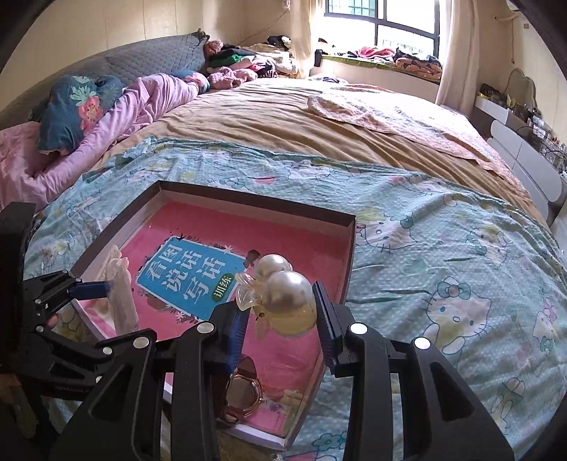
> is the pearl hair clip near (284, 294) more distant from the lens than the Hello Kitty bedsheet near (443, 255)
No.
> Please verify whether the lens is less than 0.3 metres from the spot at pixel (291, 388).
Yes.
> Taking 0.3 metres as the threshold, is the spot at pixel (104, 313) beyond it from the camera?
No.
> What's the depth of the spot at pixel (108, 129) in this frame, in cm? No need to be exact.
53 centimetres.
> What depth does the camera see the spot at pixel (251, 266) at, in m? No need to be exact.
It's roughly 0.23 metres from the lens.
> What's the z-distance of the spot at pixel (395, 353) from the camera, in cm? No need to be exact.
Maybe 6 centimetres.
